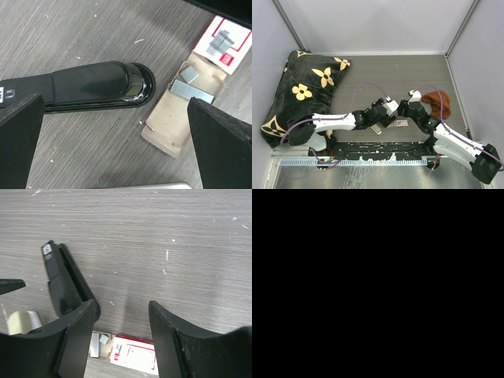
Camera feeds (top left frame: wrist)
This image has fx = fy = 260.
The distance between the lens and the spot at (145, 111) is 245 millimeters.
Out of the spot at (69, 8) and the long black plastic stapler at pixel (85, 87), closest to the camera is the long black plastic stapler at pixel (85, 87).
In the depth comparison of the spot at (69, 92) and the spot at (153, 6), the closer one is the spot at (69, 92).
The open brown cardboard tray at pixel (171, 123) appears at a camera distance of 239 millimeters.
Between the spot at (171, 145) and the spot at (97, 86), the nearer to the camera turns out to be the spot at (97, 86).
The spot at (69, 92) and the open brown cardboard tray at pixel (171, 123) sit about 99 millimeters from each other.
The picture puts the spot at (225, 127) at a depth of 102 millimeters.
